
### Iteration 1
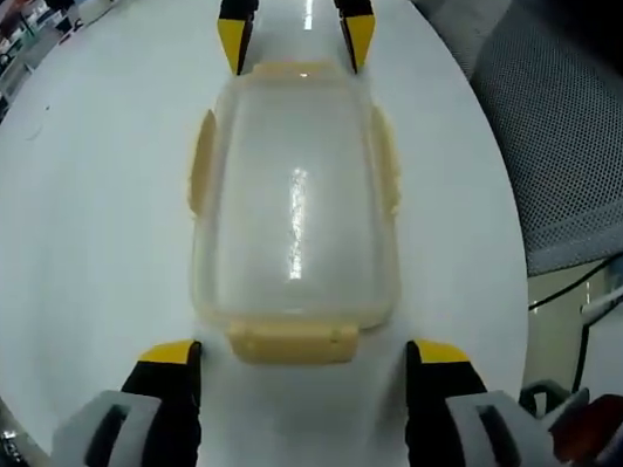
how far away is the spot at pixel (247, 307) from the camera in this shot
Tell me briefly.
Looks like 12.6 cm.

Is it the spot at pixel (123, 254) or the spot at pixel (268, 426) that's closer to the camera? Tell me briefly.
Closer: the spot at pixel (268, 426)


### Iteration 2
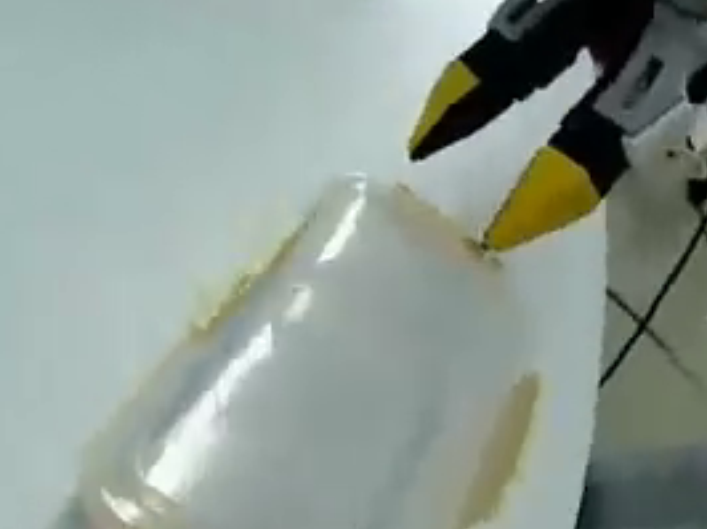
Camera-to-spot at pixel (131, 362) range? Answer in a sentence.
It's 21.8 cm away.

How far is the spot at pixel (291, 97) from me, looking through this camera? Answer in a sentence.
The spot at pixel (291, 97) sits about 38.3 cm away.

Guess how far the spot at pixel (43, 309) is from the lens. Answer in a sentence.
The spot at pixel (43, 309) sits about 21.2 cm away.

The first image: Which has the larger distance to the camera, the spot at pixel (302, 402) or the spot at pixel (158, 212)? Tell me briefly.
the spot at pixel (158, 212)


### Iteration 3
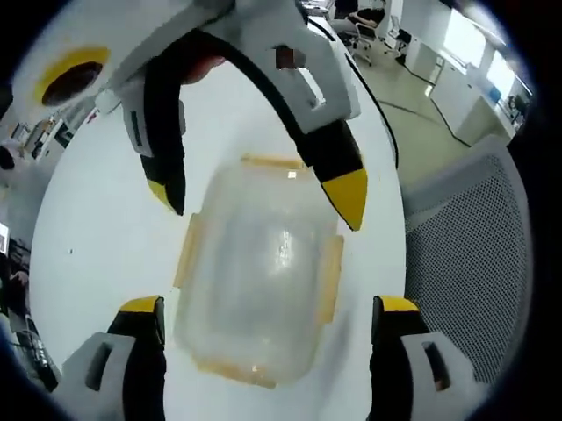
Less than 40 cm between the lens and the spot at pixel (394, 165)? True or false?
True.

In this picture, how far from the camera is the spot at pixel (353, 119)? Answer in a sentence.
I'd say 27.2 cm.


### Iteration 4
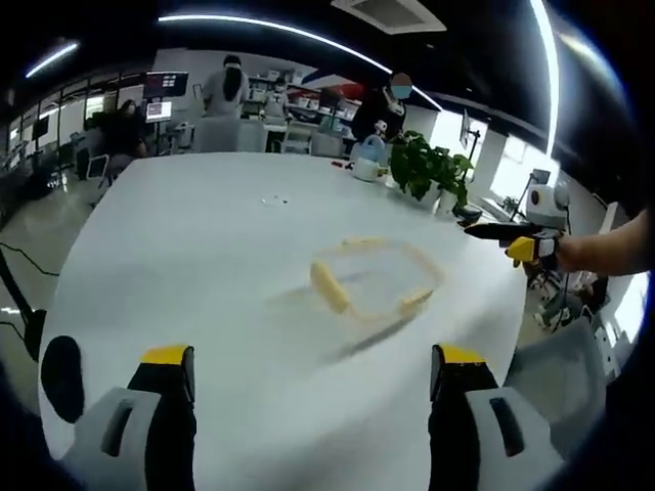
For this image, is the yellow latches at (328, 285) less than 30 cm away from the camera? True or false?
True.

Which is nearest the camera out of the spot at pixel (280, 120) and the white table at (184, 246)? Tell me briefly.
Looks like the white table at (184, 246).

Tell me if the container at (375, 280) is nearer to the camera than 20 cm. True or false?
False.

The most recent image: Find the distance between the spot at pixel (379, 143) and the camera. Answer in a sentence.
It's about 86.7 cm away.

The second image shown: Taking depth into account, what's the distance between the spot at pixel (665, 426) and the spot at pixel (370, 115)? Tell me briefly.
Somewhere around 193.7 cm.

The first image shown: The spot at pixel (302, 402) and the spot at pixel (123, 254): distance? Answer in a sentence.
They're about 14.5 cm apart.

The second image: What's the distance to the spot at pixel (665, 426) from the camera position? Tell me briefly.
About 180.4 cm from the camera.

